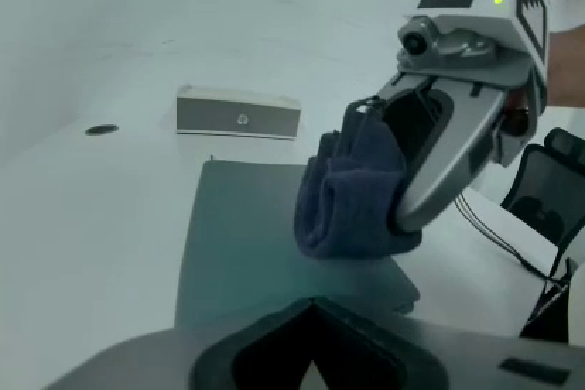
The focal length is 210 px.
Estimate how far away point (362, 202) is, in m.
0.105
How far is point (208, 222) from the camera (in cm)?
15.4
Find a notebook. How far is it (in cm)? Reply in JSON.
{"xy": [250, 247], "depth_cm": 14.5}
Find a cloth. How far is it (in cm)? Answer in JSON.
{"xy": [348, 195], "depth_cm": 10.2}
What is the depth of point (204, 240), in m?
0.142
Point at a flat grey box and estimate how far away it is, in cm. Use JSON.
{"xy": [236, 113], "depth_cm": 37.5}
